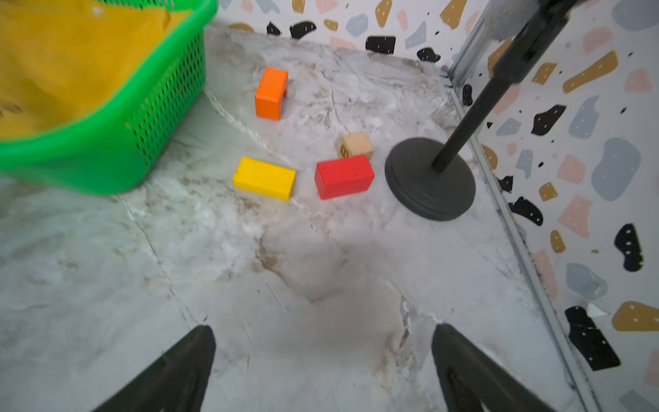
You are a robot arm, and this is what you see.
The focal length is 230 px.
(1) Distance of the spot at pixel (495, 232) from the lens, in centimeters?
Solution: 27.1 cm
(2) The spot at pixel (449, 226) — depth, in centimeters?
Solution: 26.4 cm
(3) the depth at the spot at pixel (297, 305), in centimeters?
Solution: 19.9 cm
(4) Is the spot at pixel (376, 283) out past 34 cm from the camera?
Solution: No
